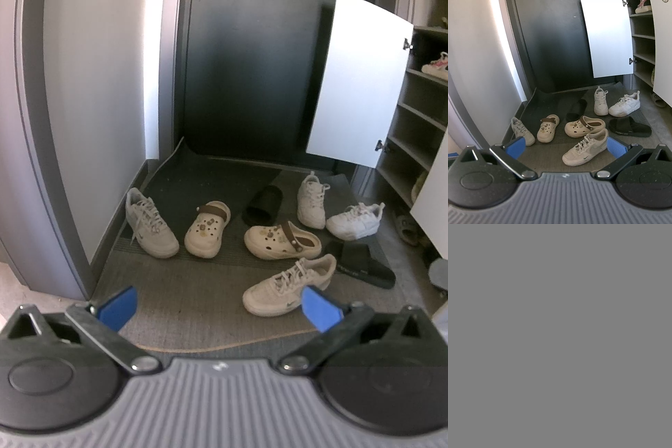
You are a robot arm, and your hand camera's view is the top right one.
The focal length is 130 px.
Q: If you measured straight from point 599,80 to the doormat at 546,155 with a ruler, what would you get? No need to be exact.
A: I get 94 cm.
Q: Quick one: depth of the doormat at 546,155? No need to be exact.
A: The camera is 73 cm from the doormat at 546,155.
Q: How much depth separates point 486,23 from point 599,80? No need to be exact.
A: 60 cm, approximately.
